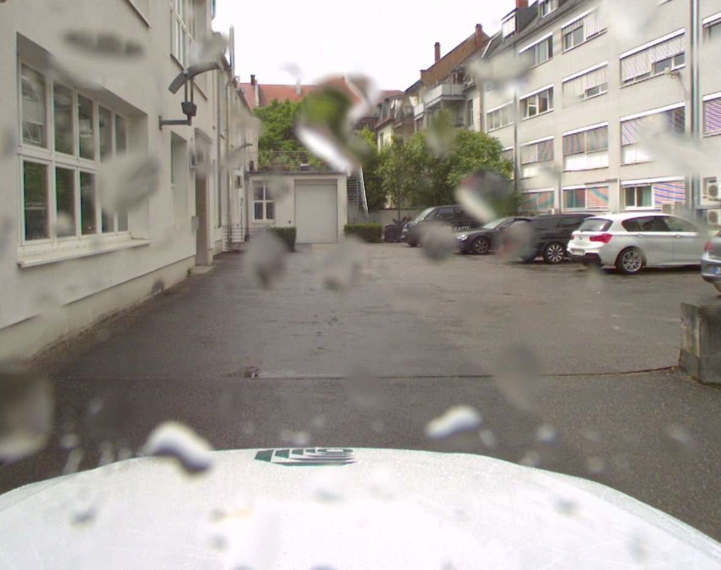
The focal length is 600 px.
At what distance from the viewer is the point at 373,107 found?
77708 mm

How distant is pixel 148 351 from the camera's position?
6092mm

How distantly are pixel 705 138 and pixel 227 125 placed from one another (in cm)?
1944

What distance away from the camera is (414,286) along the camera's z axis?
12.2 meters

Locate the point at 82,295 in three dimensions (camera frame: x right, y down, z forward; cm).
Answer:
(-332, 12, 682)

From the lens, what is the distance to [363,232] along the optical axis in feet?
105

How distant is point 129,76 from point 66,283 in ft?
12.7

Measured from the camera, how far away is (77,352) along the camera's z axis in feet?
19.6

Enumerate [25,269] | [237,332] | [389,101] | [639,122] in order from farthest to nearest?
[389,101]
[639,122]
[237,332]
[25,269]

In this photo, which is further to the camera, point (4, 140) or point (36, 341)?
point (36, 341)

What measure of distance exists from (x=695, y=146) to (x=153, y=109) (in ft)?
77.0

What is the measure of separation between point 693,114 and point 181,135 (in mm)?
22307

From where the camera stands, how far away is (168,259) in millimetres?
11343

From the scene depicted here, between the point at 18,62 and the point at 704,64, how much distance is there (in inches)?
1051

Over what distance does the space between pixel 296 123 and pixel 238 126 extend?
33141mm

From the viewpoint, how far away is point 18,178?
200 inches

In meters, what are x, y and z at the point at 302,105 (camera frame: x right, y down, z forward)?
(-6.45, -18.95, 61.92)

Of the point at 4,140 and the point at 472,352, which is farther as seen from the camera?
the point at 472,352

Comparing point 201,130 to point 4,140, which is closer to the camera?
point 4,140

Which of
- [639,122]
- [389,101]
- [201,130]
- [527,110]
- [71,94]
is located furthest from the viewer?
[389,101]

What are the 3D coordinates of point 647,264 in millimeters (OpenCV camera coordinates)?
(7089, -596, 16045)

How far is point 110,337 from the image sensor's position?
6.86 m

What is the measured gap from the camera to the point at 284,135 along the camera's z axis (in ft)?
201
